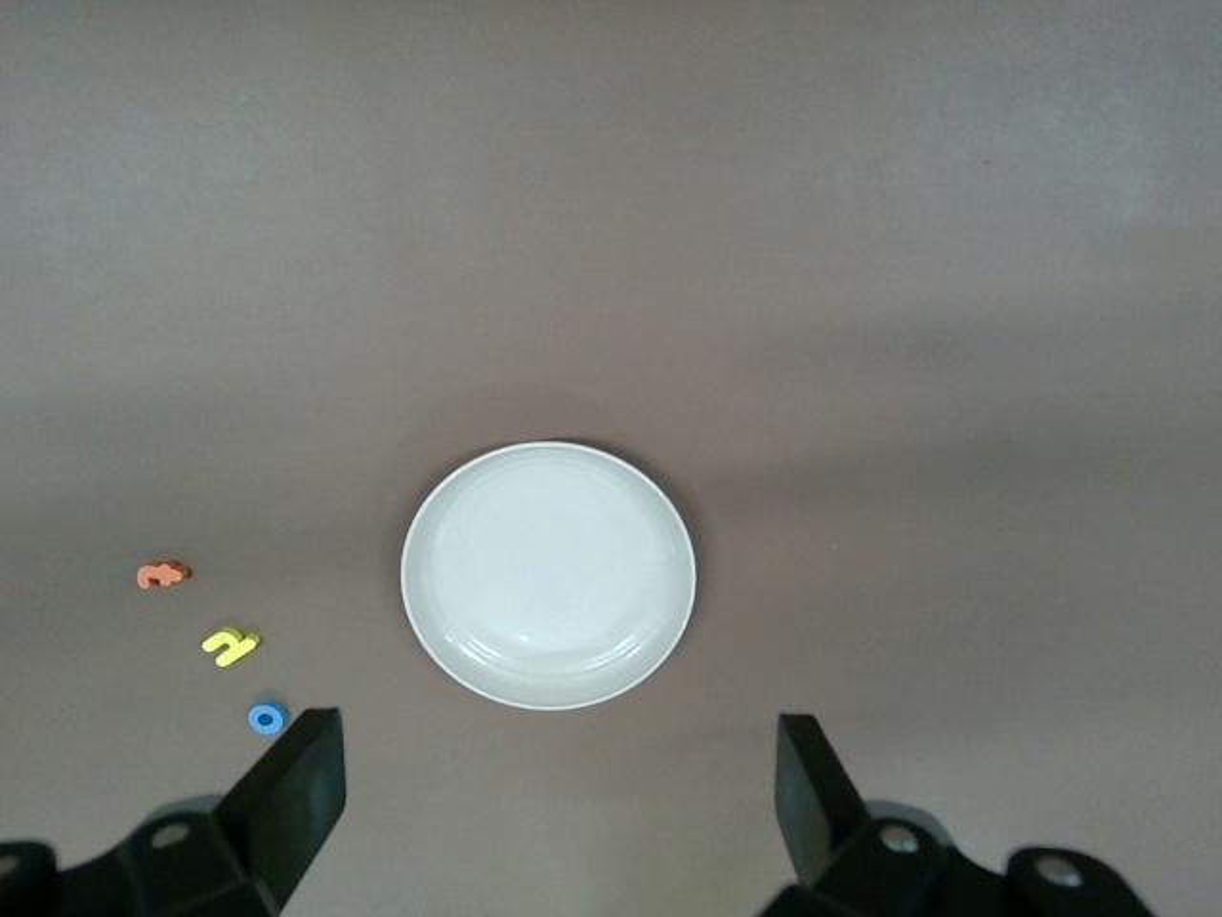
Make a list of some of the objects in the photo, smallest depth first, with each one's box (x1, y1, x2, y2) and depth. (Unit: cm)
1. orange plastic piece: [136, 560, 191, 588]; 50.6 cm
2. white plate: [401, 441, 695, 711]; 51.6 cm
3. blue ring: [248, 701, 288, 736]; 54.6 cm

